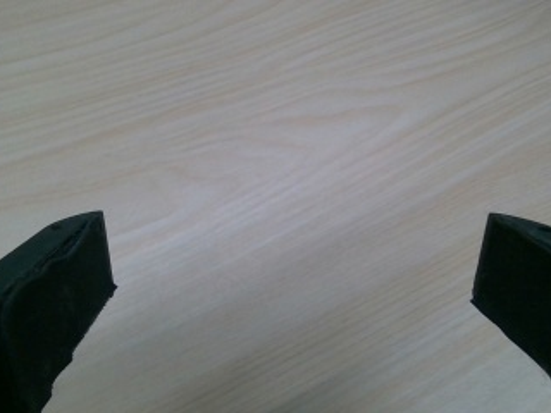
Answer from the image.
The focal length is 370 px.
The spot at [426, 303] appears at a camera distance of 0.146 m.
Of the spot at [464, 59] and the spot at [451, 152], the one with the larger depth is the spot at [464, 59].
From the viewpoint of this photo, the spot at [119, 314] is 0.138 m away.
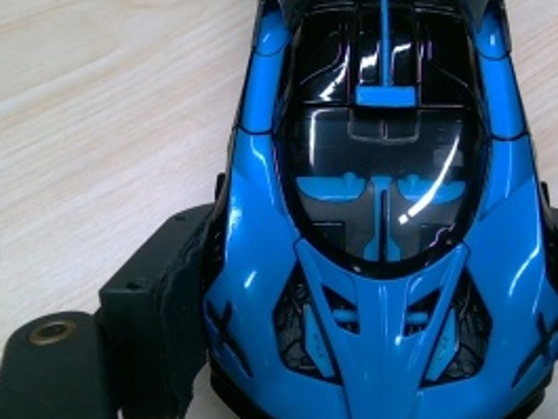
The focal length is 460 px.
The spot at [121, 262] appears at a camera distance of 0.122 m.
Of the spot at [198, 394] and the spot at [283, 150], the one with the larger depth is the spot at [198, 394].
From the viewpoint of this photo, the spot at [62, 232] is 0.127 m away.
